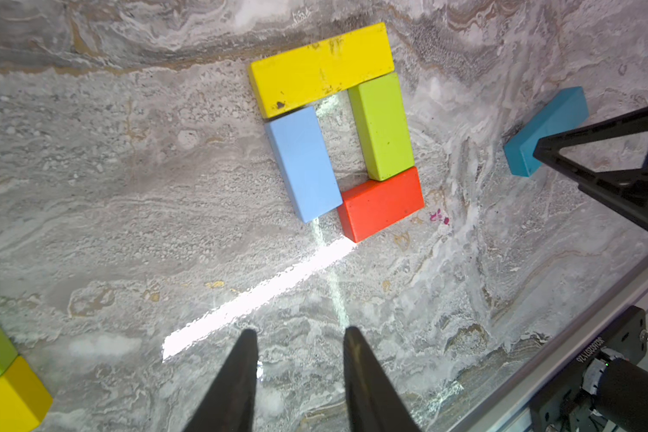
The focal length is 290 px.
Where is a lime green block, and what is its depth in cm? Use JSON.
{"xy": [378, 108], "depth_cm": 18.5}
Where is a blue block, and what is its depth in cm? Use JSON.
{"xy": [564, 113], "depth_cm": 25.0}
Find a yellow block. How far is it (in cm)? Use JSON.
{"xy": [311, 71], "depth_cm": 16.7}
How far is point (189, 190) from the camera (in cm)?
16.4
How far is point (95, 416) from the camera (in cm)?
16.0
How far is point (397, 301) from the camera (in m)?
0.23
